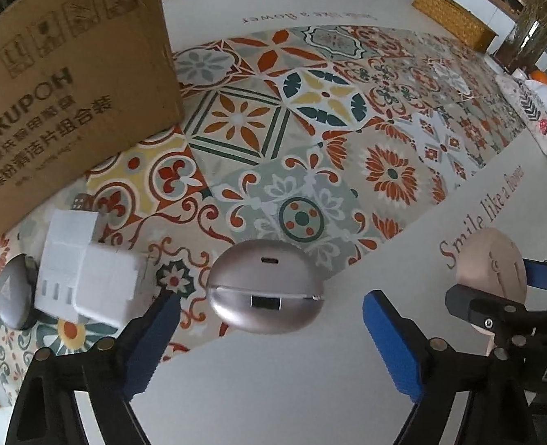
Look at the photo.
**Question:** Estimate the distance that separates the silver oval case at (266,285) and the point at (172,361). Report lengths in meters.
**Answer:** 0.078

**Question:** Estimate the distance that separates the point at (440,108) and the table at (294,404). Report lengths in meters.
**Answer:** 0.339

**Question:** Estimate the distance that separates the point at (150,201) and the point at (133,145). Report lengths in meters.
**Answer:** 0.058

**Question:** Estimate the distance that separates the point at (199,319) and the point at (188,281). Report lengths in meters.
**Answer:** 0.024

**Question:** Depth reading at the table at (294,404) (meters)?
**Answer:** 0.123

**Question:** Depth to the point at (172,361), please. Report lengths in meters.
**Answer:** 0.126

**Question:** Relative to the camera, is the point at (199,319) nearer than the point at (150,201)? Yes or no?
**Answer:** Yes

